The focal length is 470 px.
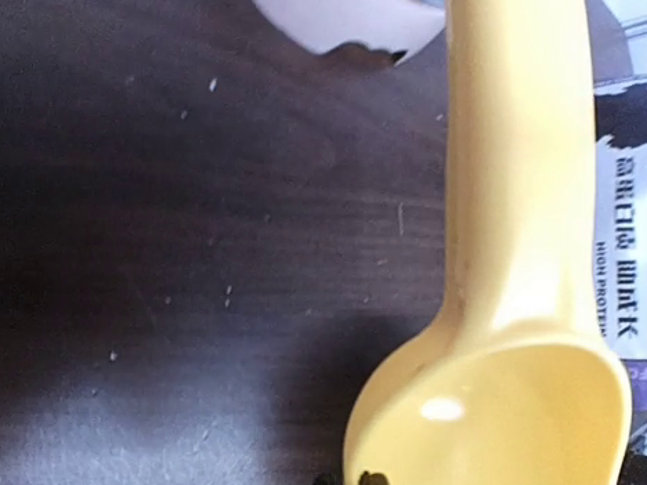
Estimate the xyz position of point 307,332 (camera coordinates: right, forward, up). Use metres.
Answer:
(-0.008, 0.224, -0.044)

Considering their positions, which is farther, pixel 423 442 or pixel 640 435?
pixel 640 435

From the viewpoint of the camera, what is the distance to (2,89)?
0.148m

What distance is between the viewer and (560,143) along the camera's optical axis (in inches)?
2.50

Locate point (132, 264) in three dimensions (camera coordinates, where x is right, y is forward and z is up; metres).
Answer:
(-0.077, 0.177, -0.009)

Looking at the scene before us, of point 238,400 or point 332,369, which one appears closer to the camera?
point 238,400

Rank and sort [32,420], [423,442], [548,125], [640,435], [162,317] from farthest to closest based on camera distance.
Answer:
[640,435]
[162,317]
[32,420]
[423,442]
[548,125]

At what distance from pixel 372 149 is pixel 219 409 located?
6.33 inches

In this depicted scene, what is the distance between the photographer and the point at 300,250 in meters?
0.226

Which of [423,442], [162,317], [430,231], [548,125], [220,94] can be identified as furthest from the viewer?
[430,231]

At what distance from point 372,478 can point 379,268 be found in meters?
0.176

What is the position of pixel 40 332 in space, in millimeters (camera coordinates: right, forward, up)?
(-107, 152, -33)

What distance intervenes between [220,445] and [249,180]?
121mm

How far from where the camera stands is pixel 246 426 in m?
0.200

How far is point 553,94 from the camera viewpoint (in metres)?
0.062

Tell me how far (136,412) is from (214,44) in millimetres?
168

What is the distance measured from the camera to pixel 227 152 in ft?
0.679

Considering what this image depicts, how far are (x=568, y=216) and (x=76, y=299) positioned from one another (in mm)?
167

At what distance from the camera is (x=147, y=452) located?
0.171 metres

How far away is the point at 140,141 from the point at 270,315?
0.097m

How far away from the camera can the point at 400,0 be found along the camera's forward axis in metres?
0.209

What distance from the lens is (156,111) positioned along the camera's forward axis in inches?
7.37

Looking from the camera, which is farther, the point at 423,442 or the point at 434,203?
the point at 434,203
